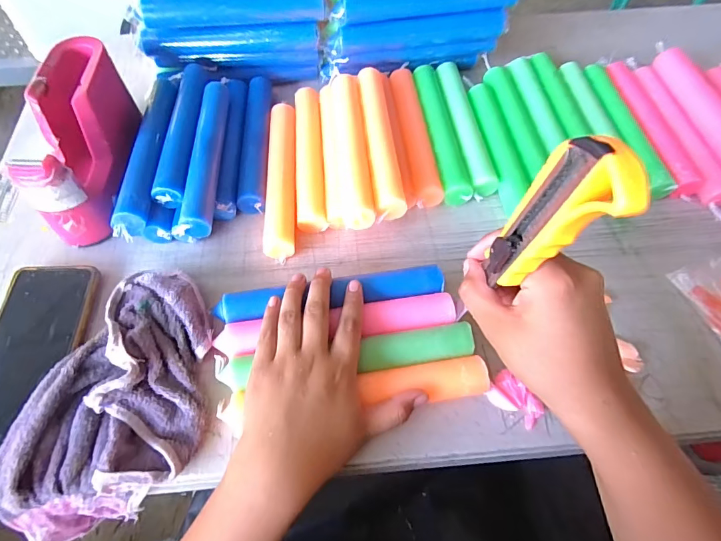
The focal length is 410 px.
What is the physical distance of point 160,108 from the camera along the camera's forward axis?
418mm

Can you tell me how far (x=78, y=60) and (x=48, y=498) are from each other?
1.252 feet

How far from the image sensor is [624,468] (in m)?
0.239

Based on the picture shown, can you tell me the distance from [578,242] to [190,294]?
0.370 meters

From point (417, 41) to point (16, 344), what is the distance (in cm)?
52.8

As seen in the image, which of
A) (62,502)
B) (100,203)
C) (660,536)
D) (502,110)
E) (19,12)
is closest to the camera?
(660,536)

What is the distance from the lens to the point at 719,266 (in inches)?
15.33

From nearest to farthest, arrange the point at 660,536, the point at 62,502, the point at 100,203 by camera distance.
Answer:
the point at 660,536 < the point at 62,502 < the point at 100,203

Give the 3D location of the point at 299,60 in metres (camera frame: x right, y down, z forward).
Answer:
(-0.080, -0.267, 0.514)

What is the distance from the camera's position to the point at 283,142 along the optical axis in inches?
17.11

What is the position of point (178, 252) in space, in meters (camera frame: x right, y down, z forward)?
(-0.180, -0.017, 0.385)

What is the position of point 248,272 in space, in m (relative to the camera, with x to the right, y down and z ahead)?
(-0.107, 0.002, 0.378)

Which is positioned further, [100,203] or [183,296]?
[100,203]

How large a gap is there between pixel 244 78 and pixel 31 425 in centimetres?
42.2

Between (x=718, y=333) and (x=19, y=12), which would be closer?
(x=718, y=333)

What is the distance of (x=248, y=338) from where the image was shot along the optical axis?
0.322 m

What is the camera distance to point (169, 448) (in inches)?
11.19

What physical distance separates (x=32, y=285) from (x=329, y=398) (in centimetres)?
29.1

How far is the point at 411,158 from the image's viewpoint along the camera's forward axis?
433 millimetres

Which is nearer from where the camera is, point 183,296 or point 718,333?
point 183,296

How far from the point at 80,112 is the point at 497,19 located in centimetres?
45.0

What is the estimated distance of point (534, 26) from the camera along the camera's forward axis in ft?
2.205

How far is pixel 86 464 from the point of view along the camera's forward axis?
0.280 meters
